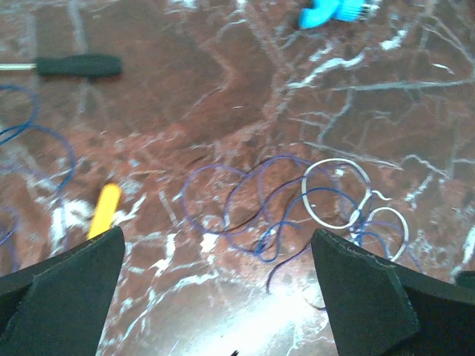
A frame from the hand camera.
Side of the black-handled screwdriver at pixel (86,64) with respect to the end effector: left or right?
Answer: Left.
Distance of the blue plastic tap fitting from the gripper fingertips? Measure in inches. A rough figure will do. Don't use digits.
Answer: Twelve inches.
How far must the end effector move forward until its tips are level with the black-handled screwdriver at pixel (86,64)? Measure in inches. A rough figure will do. Don't use digits.
Answer: Seven inches.
